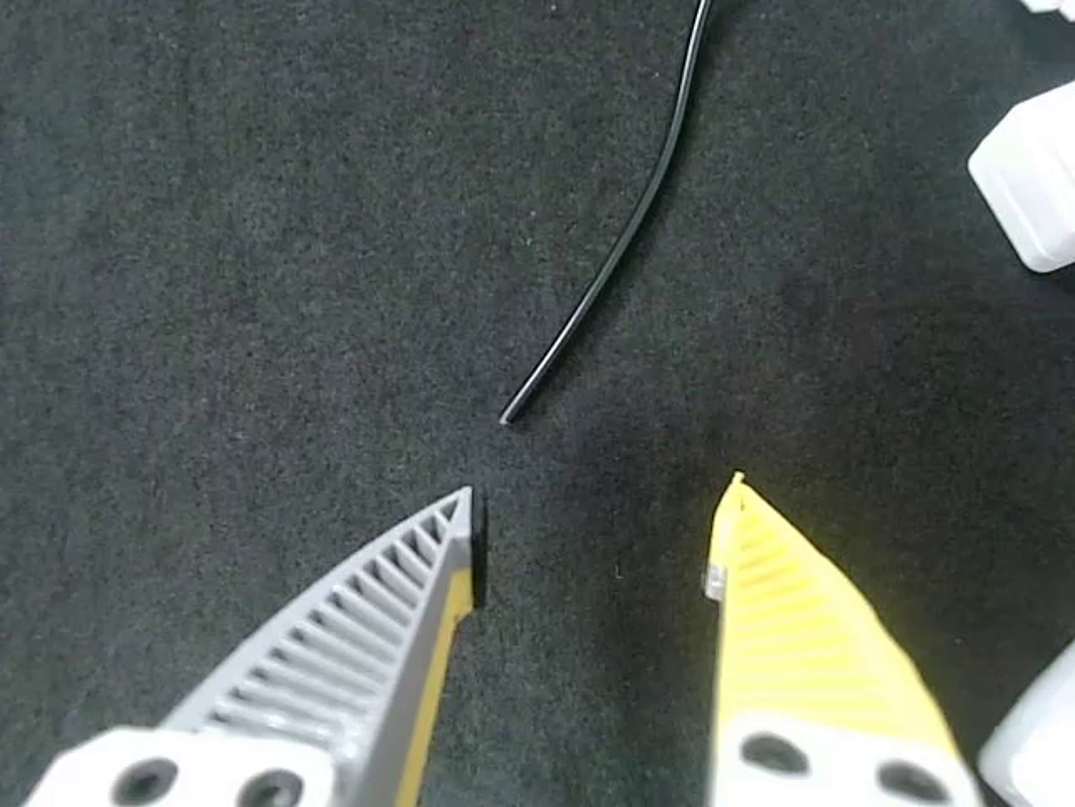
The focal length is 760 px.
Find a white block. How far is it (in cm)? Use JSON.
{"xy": [1020, 167], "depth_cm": 14.7}
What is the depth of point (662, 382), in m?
0.161
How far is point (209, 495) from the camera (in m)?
0.169
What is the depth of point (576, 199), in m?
0.171
